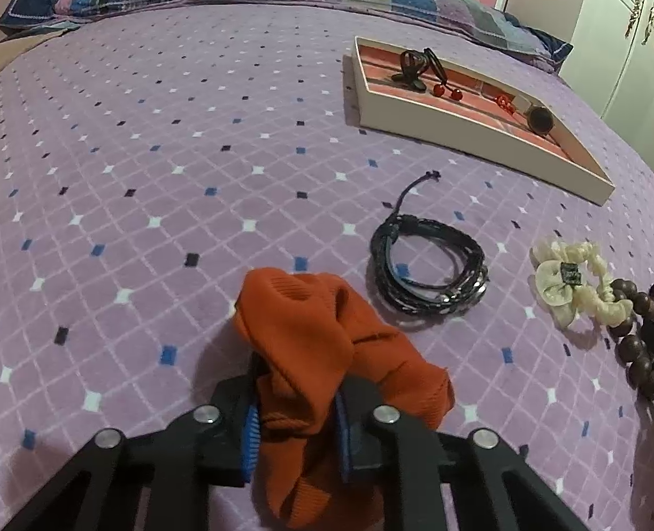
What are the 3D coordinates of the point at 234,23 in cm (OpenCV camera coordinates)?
(-17.5, -49.7, 51.9)

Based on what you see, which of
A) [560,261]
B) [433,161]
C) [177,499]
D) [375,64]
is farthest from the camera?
[375,64]

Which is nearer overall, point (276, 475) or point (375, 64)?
point (276, 475)

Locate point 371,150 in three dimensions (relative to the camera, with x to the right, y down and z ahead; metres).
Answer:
(0.037, -0.090, 0.247)

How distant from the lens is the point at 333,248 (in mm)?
170

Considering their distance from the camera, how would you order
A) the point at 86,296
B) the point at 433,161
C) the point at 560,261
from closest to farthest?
the point at 86,296, the point at 560,261, the point at 433,161

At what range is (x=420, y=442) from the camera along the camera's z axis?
66 millimetres

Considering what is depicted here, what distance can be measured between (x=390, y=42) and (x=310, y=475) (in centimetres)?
70.2

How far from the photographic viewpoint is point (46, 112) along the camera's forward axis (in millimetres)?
235

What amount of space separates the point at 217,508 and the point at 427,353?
108 mm

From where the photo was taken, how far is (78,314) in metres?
0.12

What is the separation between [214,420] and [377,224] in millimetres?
143

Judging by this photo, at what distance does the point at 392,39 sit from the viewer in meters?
0.58

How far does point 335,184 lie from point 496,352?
0.451 feet

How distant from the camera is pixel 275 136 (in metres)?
0.23

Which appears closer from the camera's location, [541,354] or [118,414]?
[118,414]

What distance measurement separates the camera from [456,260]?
18.1 cm

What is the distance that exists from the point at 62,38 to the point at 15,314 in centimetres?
90.3

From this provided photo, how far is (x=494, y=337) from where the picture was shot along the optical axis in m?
0.15

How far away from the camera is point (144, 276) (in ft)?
0.45

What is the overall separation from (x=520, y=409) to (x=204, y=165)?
0.23 meters

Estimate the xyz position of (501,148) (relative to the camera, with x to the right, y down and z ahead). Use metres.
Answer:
(0.170, -0.111, 0.271)

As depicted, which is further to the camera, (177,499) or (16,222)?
(16,222)
